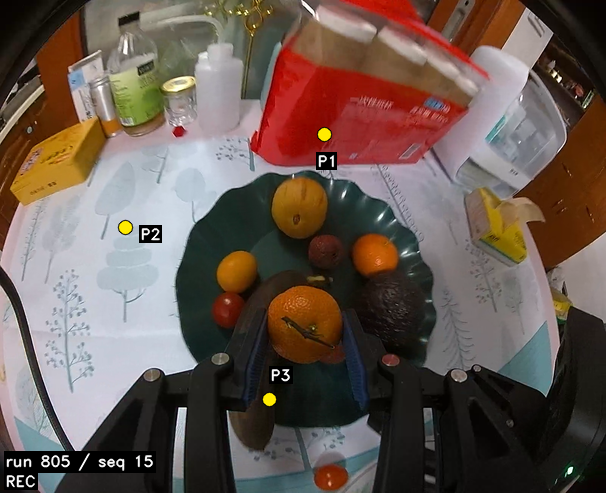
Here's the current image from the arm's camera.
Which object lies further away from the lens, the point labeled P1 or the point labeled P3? The point labeled P1
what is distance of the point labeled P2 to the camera 0.193 metres
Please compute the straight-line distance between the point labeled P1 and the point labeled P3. 0.244 metres
